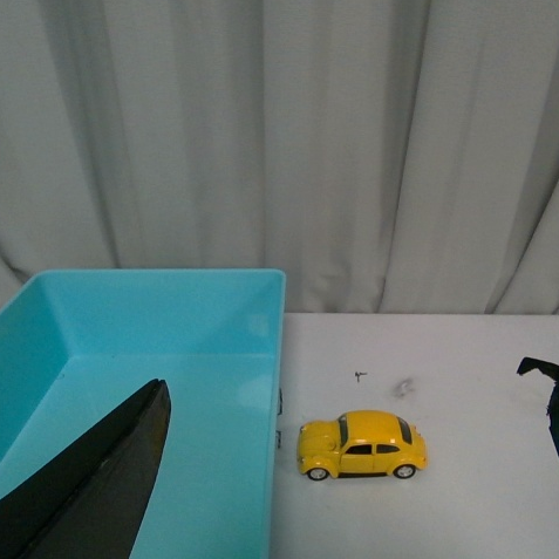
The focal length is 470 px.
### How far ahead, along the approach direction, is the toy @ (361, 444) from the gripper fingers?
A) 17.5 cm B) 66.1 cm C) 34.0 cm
A)

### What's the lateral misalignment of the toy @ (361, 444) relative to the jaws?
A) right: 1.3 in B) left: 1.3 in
A)

